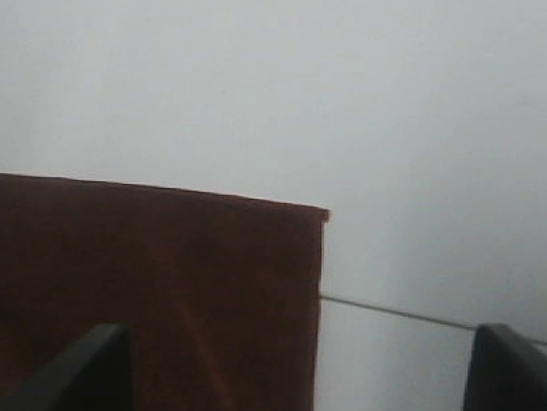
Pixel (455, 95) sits 0.336 m from the camera.
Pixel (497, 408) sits 0.105 m from the camera.
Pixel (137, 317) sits 0.288 m from the camera.
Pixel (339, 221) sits 0.310 m from the camera.
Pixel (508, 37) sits 0.350 m from the camera.
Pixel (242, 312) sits 0.291 m from the camera.
